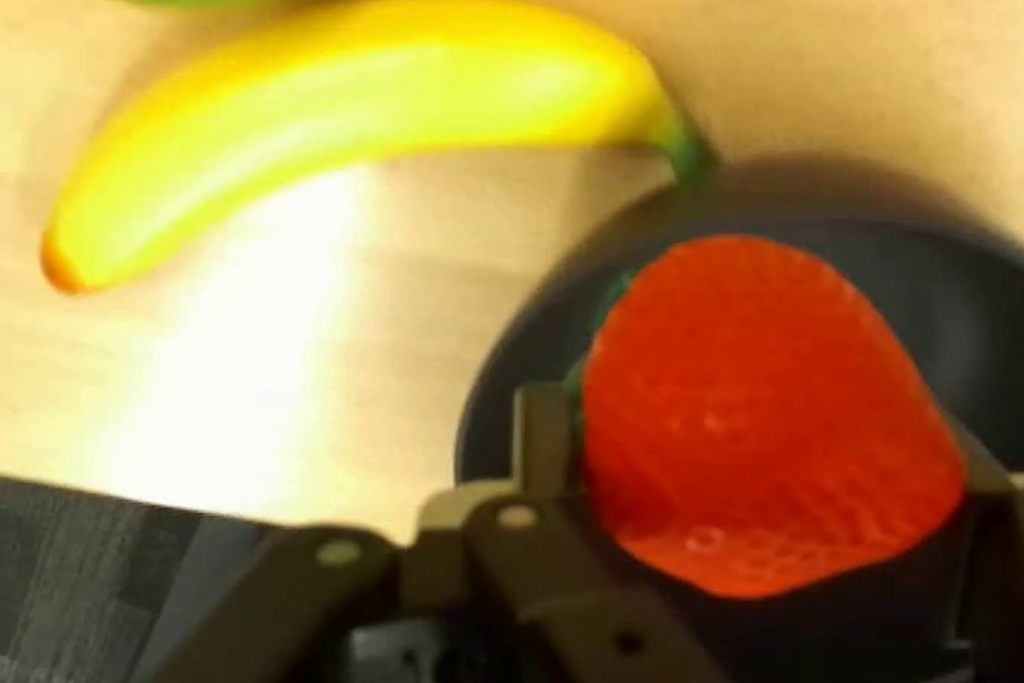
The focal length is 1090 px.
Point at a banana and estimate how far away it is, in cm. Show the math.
Location: (424, 69)
Endpoints: (70, 173), (650, 66)
Apparent span = sqrt((650 - 70)^2 + (173 - 66)^2) = 590 px
Real span: about 15.3 cm
Depth = focal length * real span / apparent span = 1090 * 15.3 / 590 = 28.3 cm
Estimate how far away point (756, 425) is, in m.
0.14
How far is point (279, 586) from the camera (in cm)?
11.0
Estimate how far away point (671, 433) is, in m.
0.14
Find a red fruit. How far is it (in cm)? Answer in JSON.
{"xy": [775, 469], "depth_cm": 13.4}
